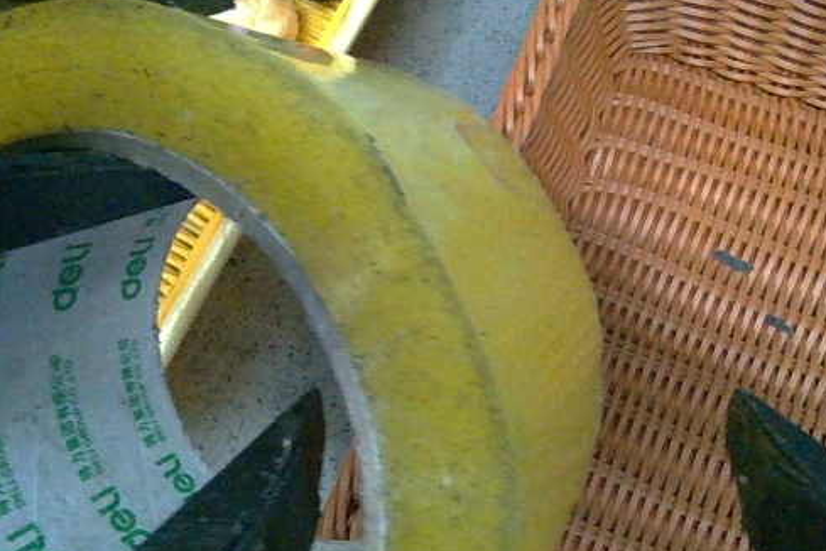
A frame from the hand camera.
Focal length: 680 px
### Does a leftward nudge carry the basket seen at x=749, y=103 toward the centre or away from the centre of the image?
toward the centre

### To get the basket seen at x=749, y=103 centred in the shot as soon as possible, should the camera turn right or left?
right

